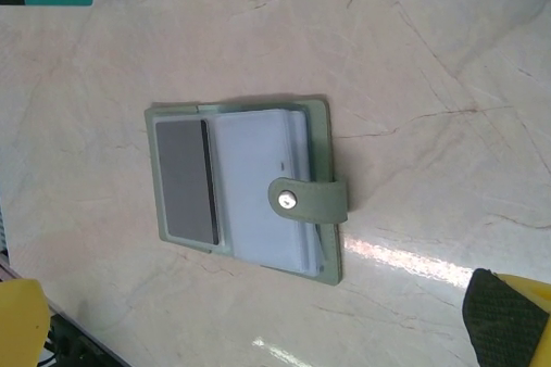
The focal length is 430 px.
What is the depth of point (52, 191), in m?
0.486
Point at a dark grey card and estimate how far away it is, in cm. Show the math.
Position in the image: (183, 181)
Opposite edges: (180, 120), (191, 240)
Size in pixels = sqrt((191 - 180)^2 + (240 - 120)^2) = 121 px
Real size: about 8.7 cm
Depth = focal length * real size / size in pixels = 430 * 8.7 / 121 = 30.9 cm
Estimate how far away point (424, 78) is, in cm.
18.9
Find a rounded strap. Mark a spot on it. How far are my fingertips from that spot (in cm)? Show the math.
Where the fingertips would meet: at (258, 299), depth: about 9.3 cm
Rounded strap: at (310, 200), depth: about 20.8 cm
Ahead = object depth - fingertip depth = 20.8 - 9.3 = 11.5 cm
Right of the fingertips: about 2.7 cm
Down from the fingertips: about -0.5 cm
Distance = sqrt(ahead^2 + right^2 + down^2) = sqrt(11.5^2 + 2.7^2 + (-0.5)^2) = 11.8 cm
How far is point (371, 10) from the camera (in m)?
0.199
